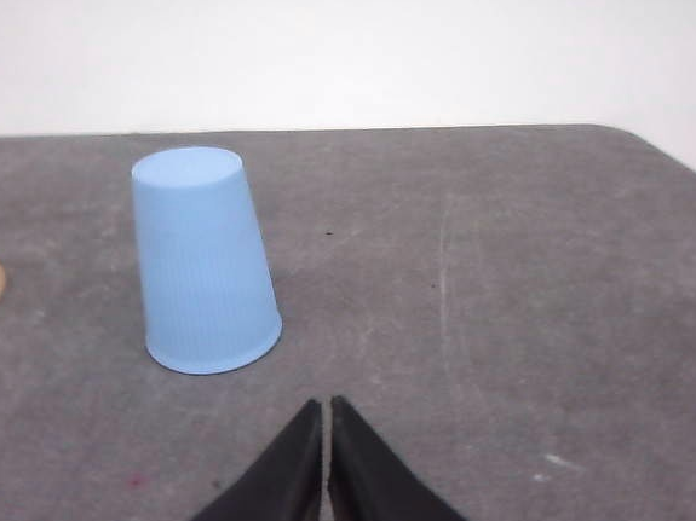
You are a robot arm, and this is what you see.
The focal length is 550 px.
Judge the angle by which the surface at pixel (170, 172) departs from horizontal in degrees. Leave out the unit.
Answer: 1
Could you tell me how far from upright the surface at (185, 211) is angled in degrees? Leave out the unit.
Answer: 12
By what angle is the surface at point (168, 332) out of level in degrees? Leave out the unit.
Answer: 85
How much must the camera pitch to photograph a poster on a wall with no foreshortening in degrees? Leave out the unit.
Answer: 30
